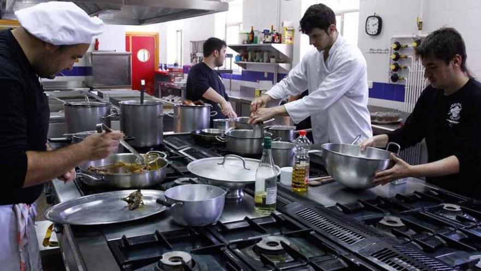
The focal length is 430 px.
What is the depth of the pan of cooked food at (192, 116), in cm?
301.2
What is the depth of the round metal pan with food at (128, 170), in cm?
182.8
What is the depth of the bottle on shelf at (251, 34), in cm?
677.7
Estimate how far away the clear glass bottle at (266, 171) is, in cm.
156.2
